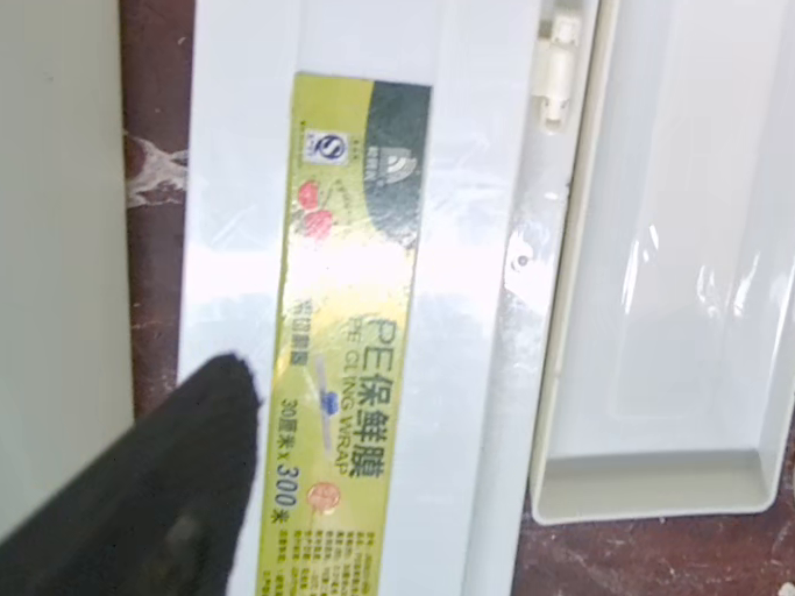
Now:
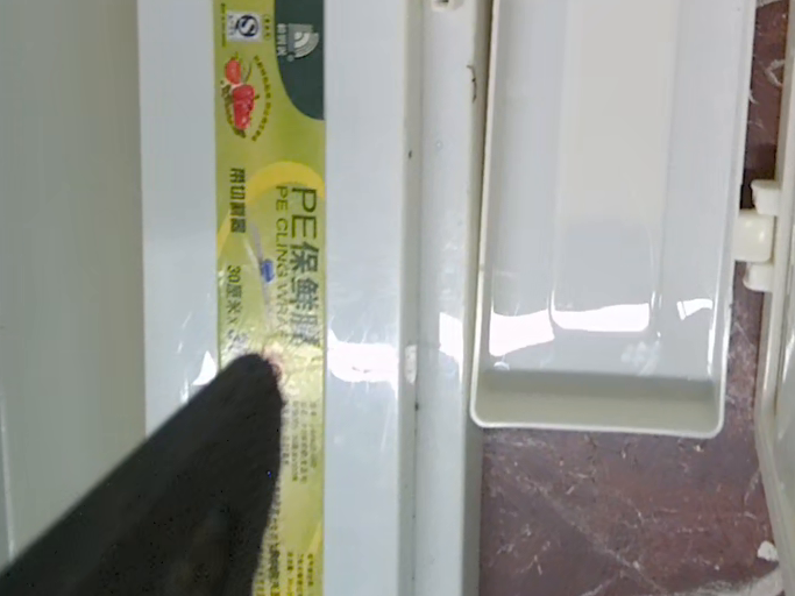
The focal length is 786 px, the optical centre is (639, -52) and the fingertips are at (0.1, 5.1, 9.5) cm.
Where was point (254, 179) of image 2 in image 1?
[323, 310]
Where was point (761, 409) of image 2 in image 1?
out of view
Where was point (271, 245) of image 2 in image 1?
[337, 377]
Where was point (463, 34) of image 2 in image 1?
[566, 152]
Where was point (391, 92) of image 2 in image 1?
[495, 222]
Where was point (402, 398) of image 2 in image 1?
[469, 517]
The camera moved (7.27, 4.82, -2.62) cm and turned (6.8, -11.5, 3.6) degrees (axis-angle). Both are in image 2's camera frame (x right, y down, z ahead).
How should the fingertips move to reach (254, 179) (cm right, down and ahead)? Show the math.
Match in image 1: (323, 310)
Lens distortion: small
Without the rotation = (323, 310) rotated by (-6.8, 11.5, -3.6) degrees = (507, 420)
Parallax in x = 507 - 254 = 253 px
Pixels from centre = 507 - 639 = -132 px
Depth = (focal length * move right - pixels from centre * move ahead) / parallax = (786 * 7.27 - (-132) * (-2.62)) / 253 = (5714.22 - 345.84) / 253 = 5368.38 / 253 = 21.2 cm
Right of the camera: about -10.4 cm
Down from the camera: about 5.8 cm
Offset = (right, down, depth) - fingertips = (-10.4, 5.8, 21.2) - (0.1, 5.1, 9.5) = (-10.5, 0.7, 11.7) cm
Would the fingertips close on that exact spot? no
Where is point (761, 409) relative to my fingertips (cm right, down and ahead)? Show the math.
Match in image 1: out of view, so can't triangulate
Depth by eye: about 22.8 cm
Right of the camera: about 3.6 cm
Down from the camera: about 12.5 cm
Offset = (right, down, depth) - fingertips = (3.6, 12.5, 22.8) - (0.1, 5.1, 9.5) = (3.5, 7.4, 13.3) cm
Would the fingertips close on that exact spot? no
